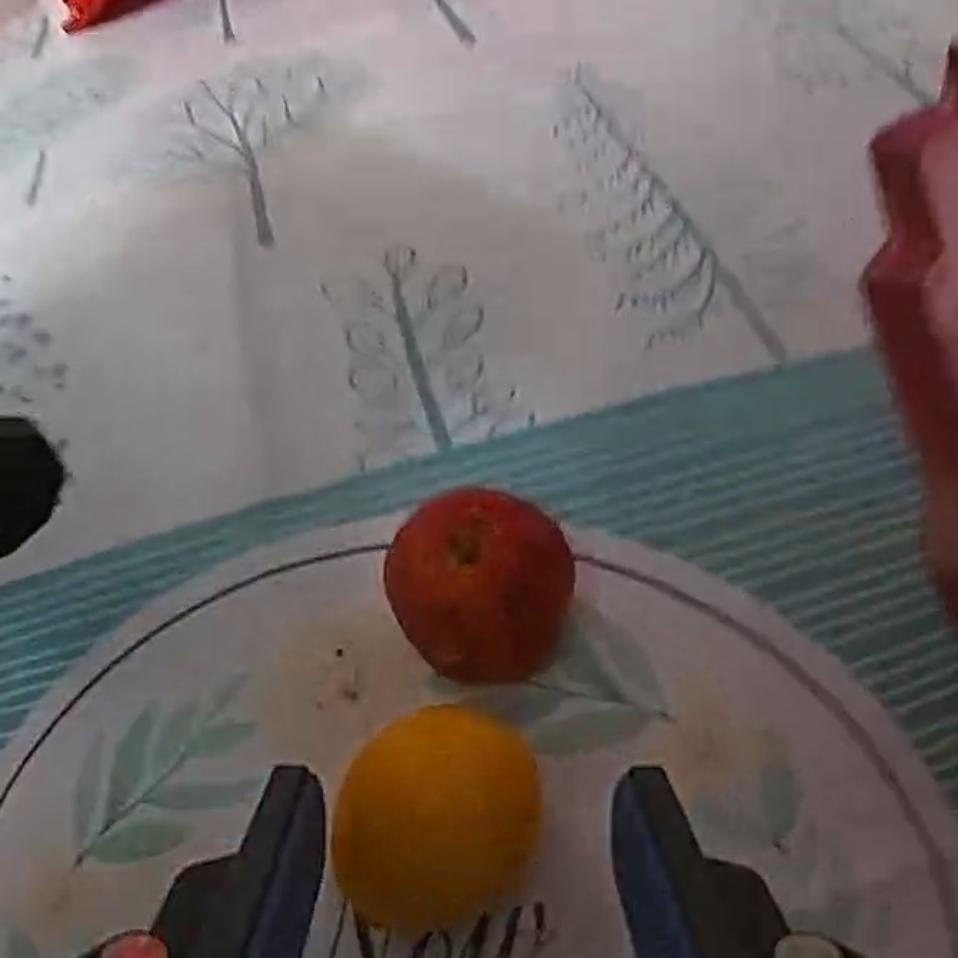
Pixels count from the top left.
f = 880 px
<question>What's the distance to the large apple from the camera position?
Options: 9.9 cm | 20.4 cm | 14.2 cm | 6.9 cm</question>
<answer>14.2 cm</answer>
<question>check: width of the large apple < 8 cm?
Options: Yes | No</question>
<answer>Yes</answer>
